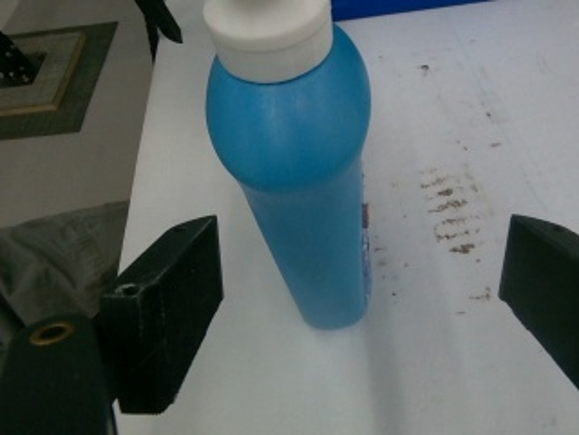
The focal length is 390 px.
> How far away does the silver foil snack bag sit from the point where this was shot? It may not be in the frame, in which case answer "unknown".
unknown
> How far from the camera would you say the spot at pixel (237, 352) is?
24 centimeters
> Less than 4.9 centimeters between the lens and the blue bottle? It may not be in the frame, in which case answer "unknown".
nope
